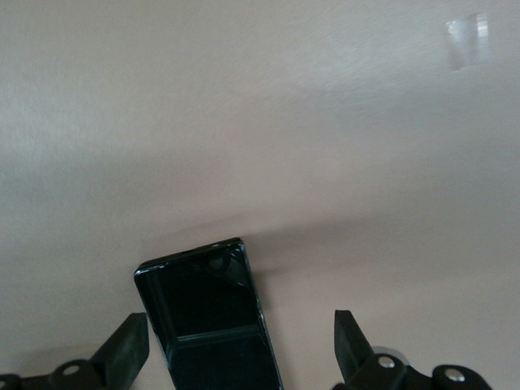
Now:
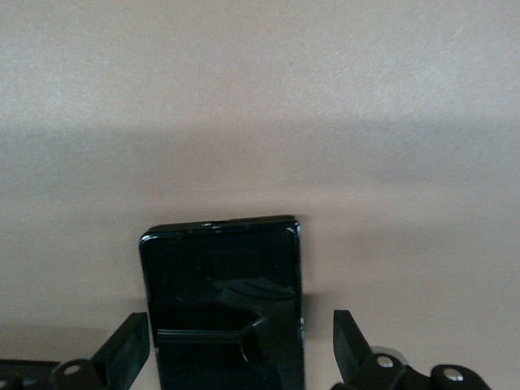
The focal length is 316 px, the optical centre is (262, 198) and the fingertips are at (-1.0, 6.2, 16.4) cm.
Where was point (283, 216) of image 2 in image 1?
[232, 239]
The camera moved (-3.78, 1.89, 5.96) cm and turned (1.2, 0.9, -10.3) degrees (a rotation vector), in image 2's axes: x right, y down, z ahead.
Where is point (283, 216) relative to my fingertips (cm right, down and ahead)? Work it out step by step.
In image 1: (232, 239)
Lens distortion: small
Corrected for the turn = (232, 239) rotated by (-1.2, -0.9, 10.3) degrees = (219, 239)
Parallax in x = 219 - 283 = -64 px
Pixels from centre = 219 - 262 = -43 px
Depth = (focal length * move right - pixels from centre * move ahead) / parallax = (316 * (-3.78) - (-43) * 5.96) / (-64) = (-1194.48 - (-256.28)) / (-64) = -938.2 / (-64) = 14.7 cm
Right of the camera = (x - centre x) * depth / focal length = (283 - 262) * 14.7 / 316 = 1.0 cm
Down from the camera = (y - centre y) * depth / focal length = (216 - 198) * 14.7 / 316 = 0.8 cm
Offset = (right, down, depth) - fingertips = (1.0, 0.8, 14.7) - (-1.0, 6.2, 16.4) = (2.0, -5.4, -1.7) cm
Would the fingertips close on that exact spot? no
